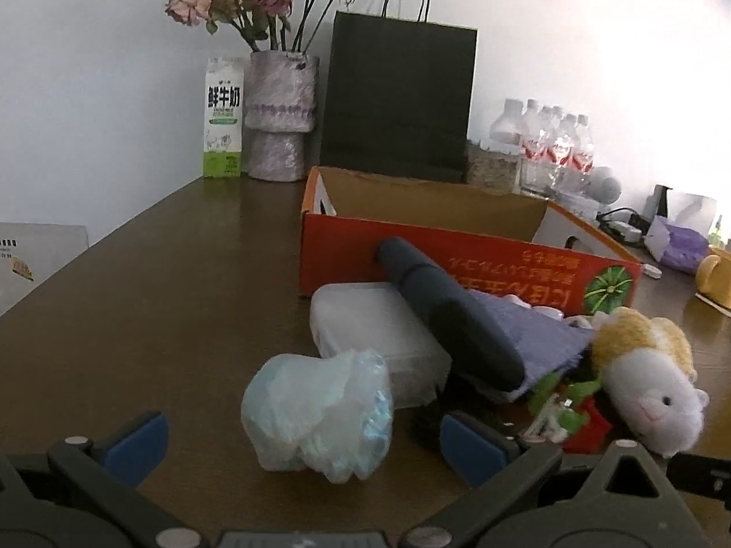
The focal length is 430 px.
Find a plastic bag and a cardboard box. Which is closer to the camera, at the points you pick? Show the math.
Plastic bag: at (323, 415), depth ≈ 17.0 cm
Cardboard box: at (501, 244), depth ≈ 31.8 cm
Depths: 17.0 < 31.8
Closer to the camera: plastic bag
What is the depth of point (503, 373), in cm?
20.2
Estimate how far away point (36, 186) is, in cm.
93.3
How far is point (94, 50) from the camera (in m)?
0.766
